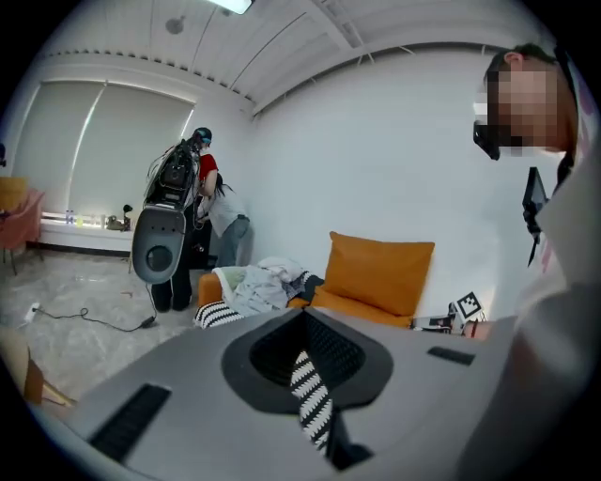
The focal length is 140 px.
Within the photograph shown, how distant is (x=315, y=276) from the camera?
0.958 m

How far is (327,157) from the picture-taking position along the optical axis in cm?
98.9

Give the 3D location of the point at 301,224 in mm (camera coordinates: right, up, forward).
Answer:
(15, 125, 1116)

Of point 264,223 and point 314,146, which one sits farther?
point 264,223

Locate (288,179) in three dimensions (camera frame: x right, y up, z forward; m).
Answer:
(-0.105, 0.563, 1.266)

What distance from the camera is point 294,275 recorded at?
3.000ft

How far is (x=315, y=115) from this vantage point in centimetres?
109.5

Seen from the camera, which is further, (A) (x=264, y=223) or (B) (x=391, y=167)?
(A) (x=264, y=223)

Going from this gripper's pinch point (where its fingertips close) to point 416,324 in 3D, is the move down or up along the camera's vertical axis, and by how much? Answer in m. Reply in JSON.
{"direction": "down", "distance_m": 0.369}

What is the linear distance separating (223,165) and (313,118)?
143.1 cm

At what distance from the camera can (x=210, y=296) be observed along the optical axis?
30.06 inches

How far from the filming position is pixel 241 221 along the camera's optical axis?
1353 mm

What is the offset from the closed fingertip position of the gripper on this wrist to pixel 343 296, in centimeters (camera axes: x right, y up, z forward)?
(21.5, -23.9, 57.2)

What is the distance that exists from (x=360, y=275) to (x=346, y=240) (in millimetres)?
200

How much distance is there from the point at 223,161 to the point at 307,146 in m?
1.401

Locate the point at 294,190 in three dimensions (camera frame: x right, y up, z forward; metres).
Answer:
(-0.049, 0.437, 1.204)

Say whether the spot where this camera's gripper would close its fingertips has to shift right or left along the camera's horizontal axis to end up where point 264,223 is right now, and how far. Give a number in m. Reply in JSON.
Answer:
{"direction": "left", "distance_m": 0.388}

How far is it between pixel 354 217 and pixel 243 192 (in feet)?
5.378

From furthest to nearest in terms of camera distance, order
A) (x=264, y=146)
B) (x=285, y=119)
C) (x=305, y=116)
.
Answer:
(x=264, y=146) > (x=285, y=119) > (x=305, y=116)

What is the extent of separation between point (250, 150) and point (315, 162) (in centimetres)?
144.1

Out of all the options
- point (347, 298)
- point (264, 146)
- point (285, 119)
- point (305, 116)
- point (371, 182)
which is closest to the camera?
point (347, 298)

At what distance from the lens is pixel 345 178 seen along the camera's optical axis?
2.893ft

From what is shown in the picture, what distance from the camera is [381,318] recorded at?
53.6 centimetres

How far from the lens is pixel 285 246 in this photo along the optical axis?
1.234 m

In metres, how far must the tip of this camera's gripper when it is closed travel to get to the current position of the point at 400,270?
0.598

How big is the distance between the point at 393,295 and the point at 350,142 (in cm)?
99.4

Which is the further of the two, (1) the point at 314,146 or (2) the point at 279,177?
(2) the point at 279,177
